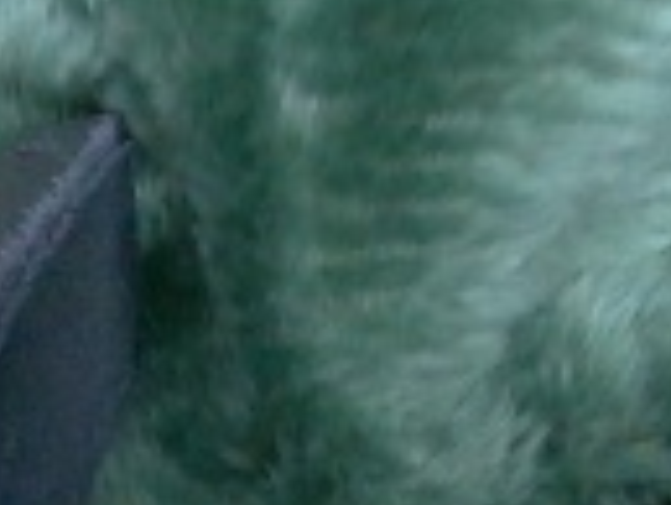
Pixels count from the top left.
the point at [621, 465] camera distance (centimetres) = 8.9
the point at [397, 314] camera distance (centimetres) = 10.3
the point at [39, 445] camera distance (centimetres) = 8.0
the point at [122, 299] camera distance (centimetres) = 9.6
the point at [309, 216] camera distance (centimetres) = 10.4
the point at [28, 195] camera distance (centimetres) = 8.4
